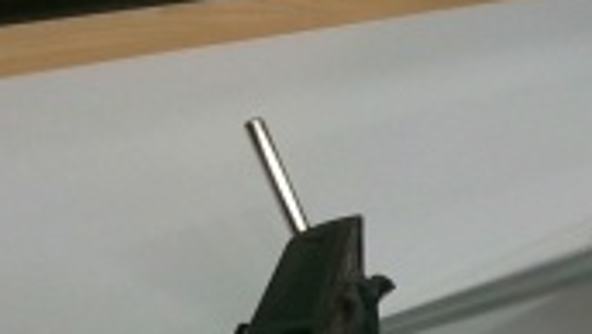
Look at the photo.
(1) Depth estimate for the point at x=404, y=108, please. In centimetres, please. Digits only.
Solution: 34.3
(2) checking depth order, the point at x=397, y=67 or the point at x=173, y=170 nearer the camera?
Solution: point at x=173, y=170
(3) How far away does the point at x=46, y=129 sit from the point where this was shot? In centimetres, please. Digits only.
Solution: 30.6
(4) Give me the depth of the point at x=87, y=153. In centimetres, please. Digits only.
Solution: 29.5
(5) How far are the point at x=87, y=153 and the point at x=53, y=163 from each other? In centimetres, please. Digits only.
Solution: 1.3
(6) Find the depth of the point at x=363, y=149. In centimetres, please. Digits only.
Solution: 31.1
